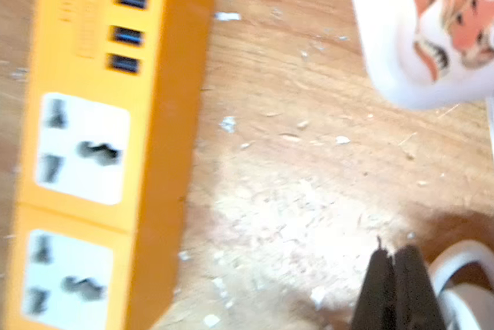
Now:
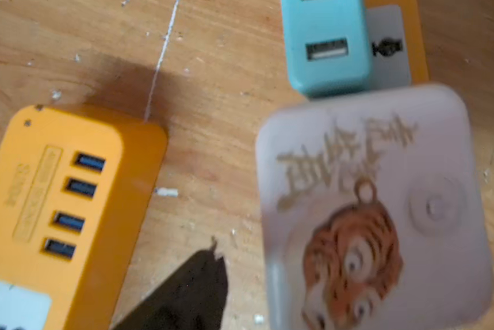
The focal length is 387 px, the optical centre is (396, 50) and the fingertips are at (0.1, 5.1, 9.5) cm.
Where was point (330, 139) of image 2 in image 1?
out of view
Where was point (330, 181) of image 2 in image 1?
out of view
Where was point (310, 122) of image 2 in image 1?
out of view
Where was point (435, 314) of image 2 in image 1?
out of view
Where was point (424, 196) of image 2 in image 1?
out of view
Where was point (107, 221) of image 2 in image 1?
[168, 35]
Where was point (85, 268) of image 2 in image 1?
[156, 84]
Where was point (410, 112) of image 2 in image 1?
out of view
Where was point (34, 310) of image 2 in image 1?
[115, 125]
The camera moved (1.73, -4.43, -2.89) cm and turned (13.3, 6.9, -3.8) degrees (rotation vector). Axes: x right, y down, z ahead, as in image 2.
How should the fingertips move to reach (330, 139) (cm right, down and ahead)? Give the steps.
In image 1: out of view, so can't triangulate
Depth ~ 10.0 cm
Right of the camera ~ -1.7 cm
Down from the camera ~ 2.1 cm
From the fingertips = (right, down, depth) - fingertips = (-1.7, 2.1, 10.0) - (0.1, 5.1, 9.5) = (-1.8, -3.0, 0.5) cm
If I closed now, would that point be between the fingertips? no
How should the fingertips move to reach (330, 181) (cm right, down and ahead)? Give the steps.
In image 1: out of view, so can't triangulate
Depth ~ 9.8 cm
Right of the camera ~ -1.7 cm
Down from the camera ~ 3.1 cm
From the fingertips = (right, down, depth) - fingertips = (-1.7, 3.1, 9.8) - (0.1, 5.1, 9.5) = (-1.8, -2.0, 0.3) cm
If I closed now, would that point be between the fingertips? maybe
